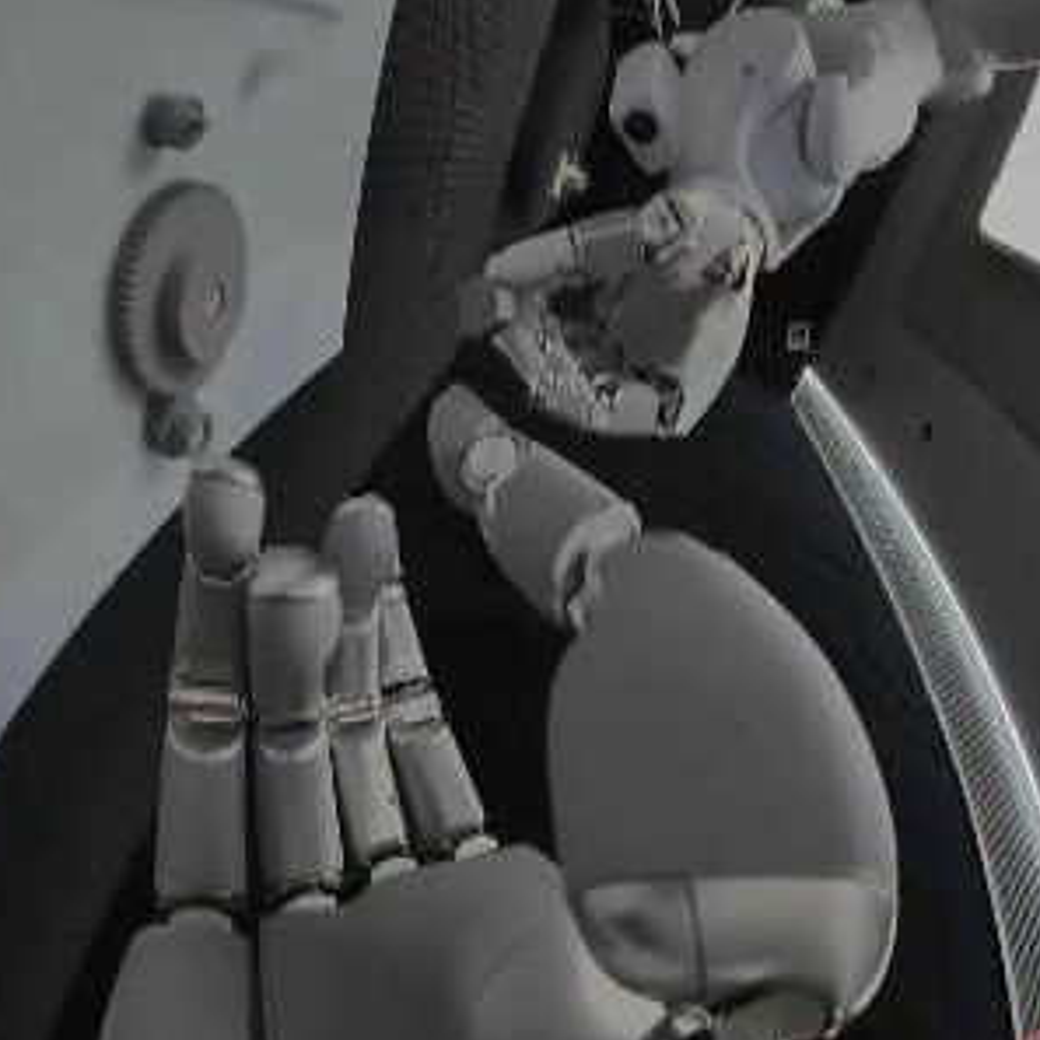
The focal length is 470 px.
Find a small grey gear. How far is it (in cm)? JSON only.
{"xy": [180, 264], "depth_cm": 11.5}
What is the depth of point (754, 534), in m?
1.306
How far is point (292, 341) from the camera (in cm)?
22.8
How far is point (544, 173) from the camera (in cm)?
103.3
